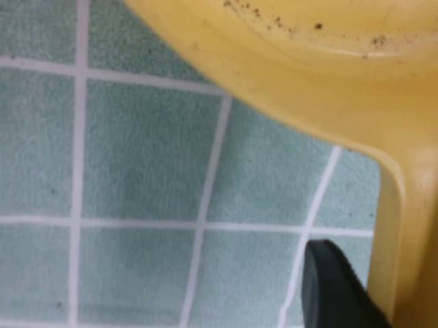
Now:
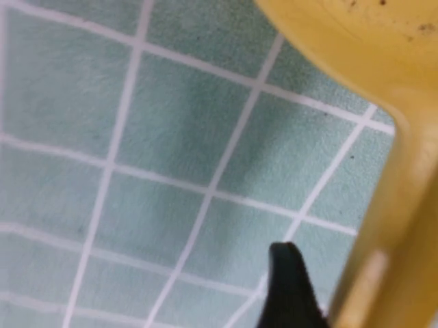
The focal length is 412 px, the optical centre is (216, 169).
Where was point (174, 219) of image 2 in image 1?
[166, 266]
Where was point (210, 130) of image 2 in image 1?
[185, 154]
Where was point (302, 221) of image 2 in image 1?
[310, 235]
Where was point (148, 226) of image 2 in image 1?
[137, 282]
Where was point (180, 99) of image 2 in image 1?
[142, 126]
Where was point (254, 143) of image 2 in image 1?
[238, 158]
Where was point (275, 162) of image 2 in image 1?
[266, 174]
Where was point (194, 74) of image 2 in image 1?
[152, 93]
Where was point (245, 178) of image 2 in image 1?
[236, 200]
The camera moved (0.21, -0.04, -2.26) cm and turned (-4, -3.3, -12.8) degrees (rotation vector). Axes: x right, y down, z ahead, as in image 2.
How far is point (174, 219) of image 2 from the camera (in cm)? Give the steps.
Same point in image 1: (166, 266)
Lens distortion: small
Without the rotation = (166, 266) rotated by (4, 3.3, 12.8) degrees = (174, 225)
Parallax in y = 225 − 219 = 6 px, too small to triangulate
Estimated depth ≈ 17.8 cm
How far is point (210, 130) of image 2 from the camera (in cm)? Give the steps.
Same point in image 1: (185, 154)
Lens distortion: small
Without the rotation = (185, 154) rotated by (4, 3.3, 12.8) degrees = (216, 121)
Parallax in y = 121 − 130 = -9 px, too small to triangulate
Estimated depth ≈ 15.2 cm
